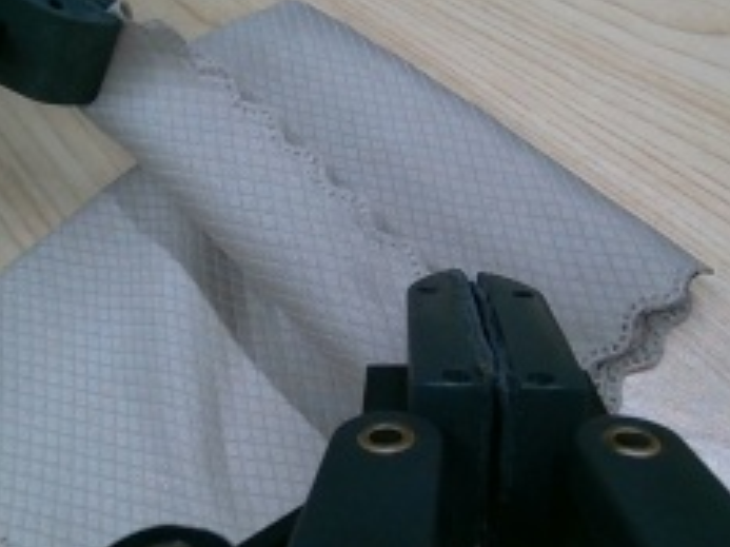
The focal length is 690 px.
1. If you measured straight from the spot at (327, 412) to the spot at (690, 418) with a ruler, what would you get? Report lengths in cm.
7.2
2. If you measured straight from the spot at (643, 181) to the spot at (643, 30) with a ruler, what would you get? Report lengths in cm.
5.5
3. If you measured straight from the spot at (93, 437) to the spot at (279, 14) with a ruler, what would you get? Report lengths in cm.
11.5
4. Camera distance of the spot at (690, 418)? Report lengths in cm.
12.8
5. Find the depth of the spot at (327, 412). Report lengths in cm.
13.8
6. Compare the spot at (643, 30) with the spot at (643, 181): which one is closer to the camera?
spot at (643, 181)
